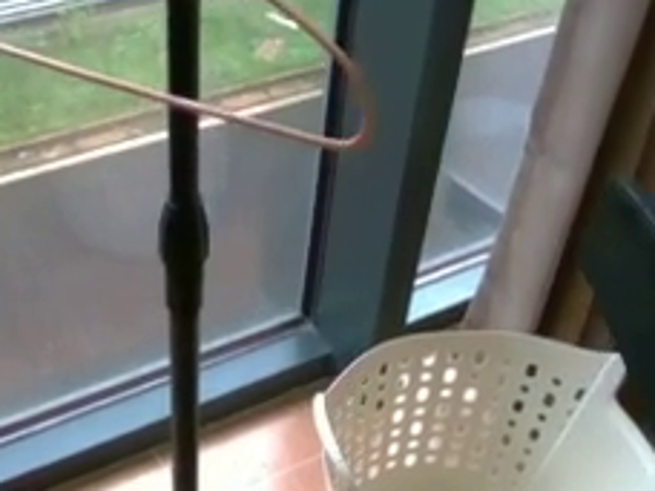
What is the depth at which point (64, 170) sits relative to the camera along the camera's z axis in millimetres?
1264

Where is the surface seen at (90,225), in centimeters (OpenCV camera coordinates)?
(-35.2, -3.0, 134.7)

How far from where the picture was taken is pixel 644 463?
1.27 meters

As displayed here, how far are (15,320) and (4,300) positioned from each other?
47 millimetres

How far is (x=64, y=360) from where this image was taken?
1477 millimetres

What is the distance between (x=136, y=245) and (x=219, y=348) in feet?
1.10

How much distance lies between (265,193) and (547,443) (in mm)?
569

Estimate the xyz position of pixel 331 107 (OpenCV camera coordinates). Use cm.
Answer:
(0.1, -21.1, 144.9)

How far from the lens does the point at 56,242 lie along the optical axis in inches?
52.30

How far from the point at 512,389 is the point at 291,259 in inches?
17.88

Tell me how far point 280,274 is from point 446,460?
1.401ft

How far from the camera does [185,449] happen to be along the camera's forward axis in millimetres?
777

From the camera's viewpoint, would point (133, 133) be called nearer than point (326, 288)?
Yes

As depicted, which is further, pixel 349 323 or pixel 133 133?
pixel 349 323

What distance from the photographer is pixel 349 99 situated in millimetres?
1405

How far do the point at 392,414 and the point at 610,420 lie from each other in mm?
298

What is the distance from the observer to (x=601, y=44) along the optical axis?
121.1cm

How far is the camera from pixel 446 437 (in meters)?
1.48

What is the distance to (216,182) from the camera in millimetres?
1446

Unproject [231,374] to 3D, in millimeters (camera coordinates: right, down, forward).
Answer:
(-173, 227, 1635)
